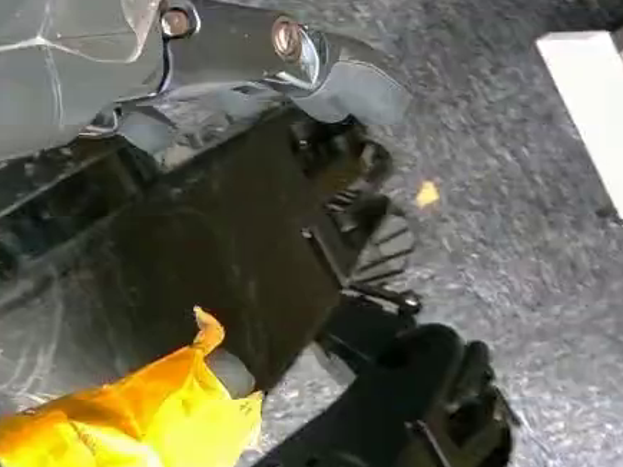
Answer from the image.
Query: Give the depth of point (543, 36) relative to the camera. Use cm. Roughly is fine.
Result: 67
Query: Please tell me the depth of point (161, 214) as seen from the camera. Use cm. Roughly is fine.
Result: 22
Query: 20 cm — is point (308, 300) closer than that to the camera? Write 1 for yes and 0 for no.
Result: 0
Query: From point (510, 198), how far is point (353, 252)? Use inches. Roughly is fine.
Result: 18
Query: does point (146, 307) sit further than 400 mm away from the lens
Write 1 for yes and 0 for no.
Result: 0
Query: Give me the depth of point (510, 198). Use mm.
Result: 725
